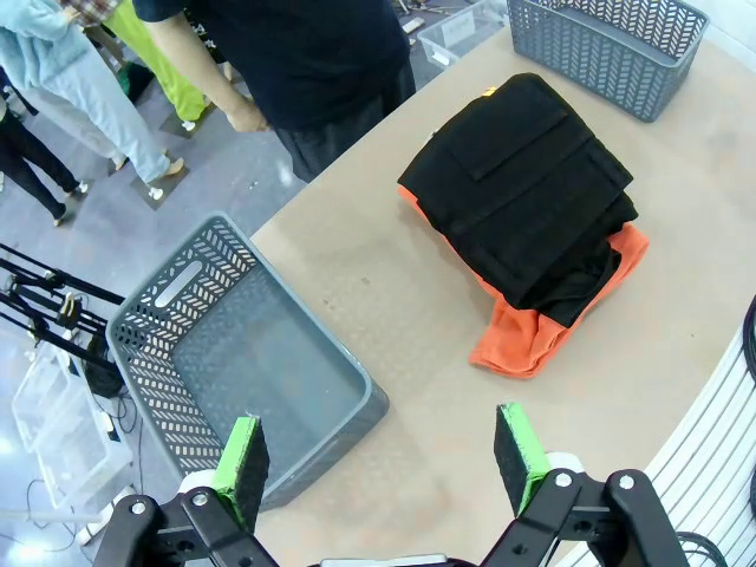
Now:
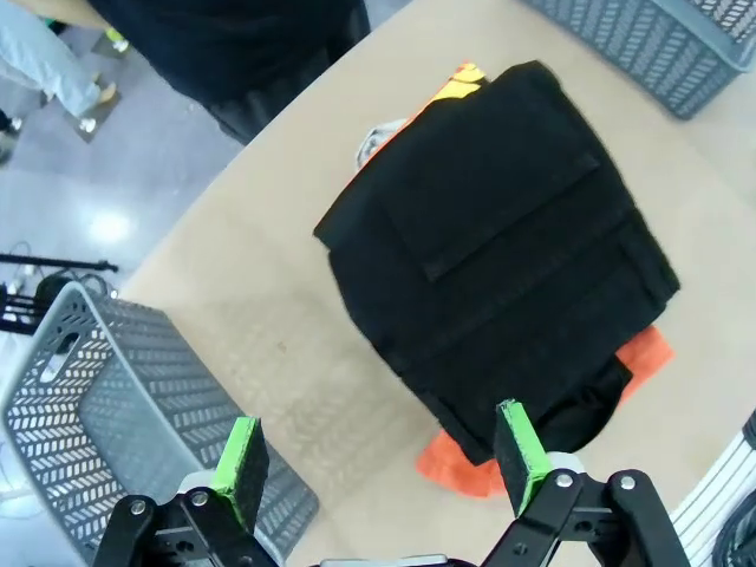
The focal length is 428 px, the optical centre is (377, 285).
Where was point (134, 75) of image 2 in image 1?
[201, 152]
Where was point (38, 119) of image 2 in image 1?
[104, 186]
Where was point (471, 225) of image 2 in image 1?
[497, 150]
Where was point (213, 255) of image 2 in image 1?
[313, 224]
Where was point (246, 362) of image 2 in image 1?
[336, 294]
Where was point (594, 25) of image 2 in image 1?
[577, 66]
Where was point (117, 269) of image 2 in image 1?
hidden
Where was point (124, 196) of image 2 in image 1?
hidden
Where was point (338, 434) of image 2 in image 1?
[408, 342]
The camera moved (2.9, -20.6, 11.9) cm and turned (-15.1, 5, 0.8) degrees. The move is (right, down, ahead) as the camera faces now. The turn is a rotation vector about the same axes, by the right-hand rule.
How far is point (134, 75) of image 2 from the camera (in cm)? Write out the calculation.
Same point in image 1: (201, 152)
Lens distortion: too large to triangulate
Depth ~ 163.0 cm
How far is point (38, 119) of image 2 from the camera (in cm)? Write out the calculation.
Same point in image 1: (104, 186)
Lens distortion: too large to triangulate
Depth ~ 175.1 cm
